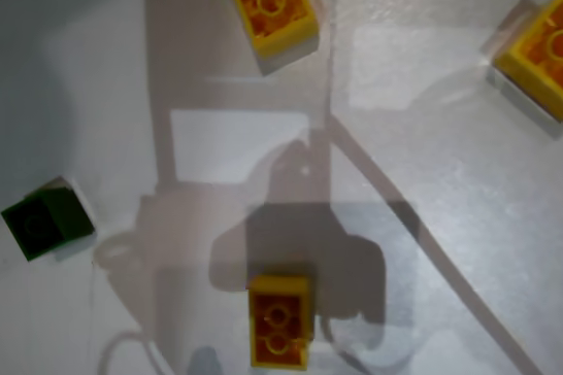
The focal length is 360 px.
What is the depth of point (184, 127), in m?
0.108
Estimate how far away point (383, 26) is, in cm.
9.5
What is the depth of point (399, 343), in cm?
11.6
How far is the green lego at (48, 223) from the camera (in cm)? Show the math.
True span ≈ 1.7 cm
Edges: (32, 194), (61, 245)
Apparent span = √((61 − 32)² + (245 − 194)²) = 59 px
Depth = focal length × true span / apparent span = 360 × 1.7 / 59 = 10.4 cm
